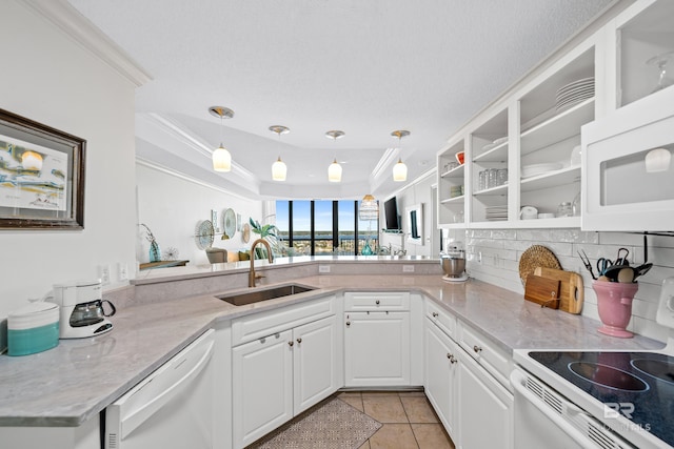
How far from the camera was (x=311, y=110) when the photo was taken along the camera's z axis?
2174mm

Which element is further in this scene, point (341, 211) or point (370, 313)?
point (341, 211)

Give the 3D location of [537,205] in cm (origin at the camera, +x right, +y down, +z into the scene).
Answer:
(127, -12, 183)

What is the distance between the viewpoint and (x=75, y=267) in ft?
4.58

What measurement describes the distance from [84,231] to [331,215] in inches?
315

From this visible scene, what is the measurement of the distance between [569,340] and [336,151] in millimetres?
3927

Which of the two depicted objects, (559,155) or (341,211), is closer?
(559,155)

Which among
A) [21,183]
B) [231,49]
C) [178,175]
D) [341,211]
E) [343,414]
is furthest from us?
[341,211]

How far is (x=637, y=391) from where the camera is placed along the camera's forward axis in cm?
82

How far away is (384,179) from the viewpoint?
5.51 metres

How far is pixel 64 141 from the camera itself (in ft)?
4.33

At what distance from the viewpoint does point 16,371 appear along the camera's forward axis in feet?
3.08

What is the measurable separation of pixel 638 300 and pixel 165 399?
6.53 feet

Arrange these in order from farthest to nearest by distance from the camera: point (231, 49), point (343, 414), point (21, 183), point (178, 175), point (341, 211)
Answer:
point (341, 211) → point (178, 175) → point (343, 414) → point (231, 49) → point (21, 183)

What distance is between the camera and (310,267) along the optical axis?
2.86 metres

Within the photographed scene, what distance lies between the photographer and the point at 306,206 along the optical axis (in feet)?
30.6

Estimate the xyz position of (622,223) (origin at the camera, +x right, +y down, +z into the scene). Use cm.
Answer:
(95, 0, 96)

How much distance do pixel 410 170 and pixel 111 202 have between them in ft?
12.2

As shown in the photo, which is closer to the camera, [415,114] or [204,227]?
[415,114]

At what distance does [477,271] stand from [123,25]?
291 centimetres

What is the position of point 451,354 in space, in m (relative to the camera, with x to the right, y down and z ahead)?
(0.69, 0.79, 1.74)

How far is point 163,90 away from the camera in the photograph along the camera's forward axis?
6.16 feet

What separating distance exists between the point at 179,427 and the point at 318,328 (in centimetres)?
106
